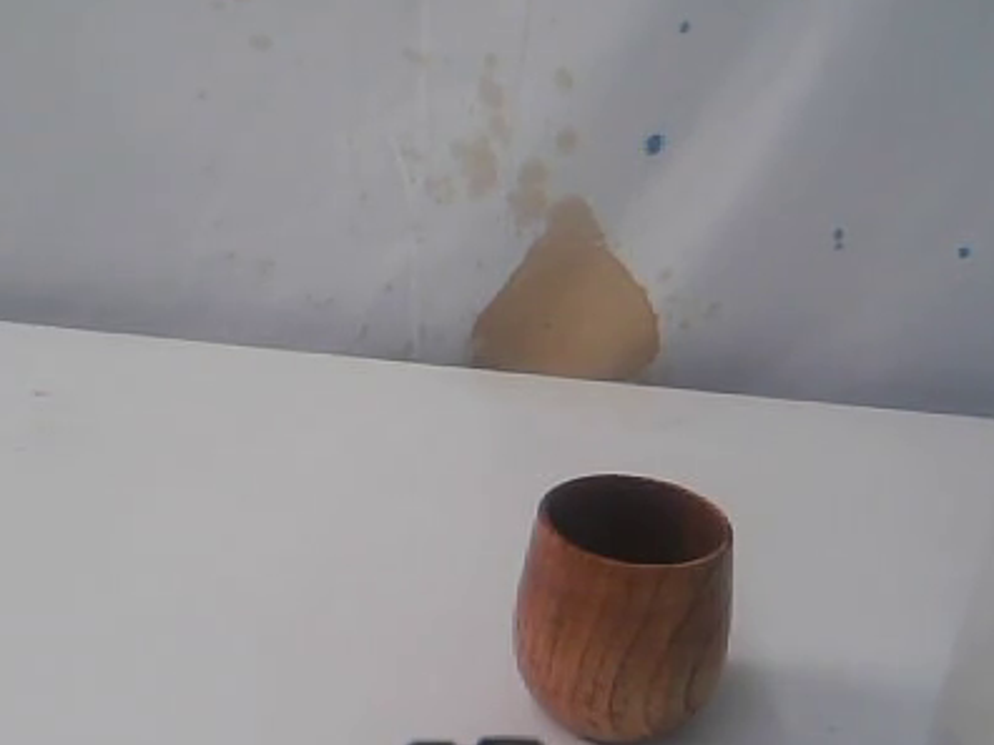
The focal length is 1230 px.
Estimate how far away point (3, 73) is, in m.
0.72
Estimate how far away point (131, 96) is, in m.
0.72
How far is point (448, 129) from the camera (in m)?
0.72
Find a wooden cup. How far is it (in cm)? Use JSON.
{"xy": [621, 620], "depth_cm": 39.2}
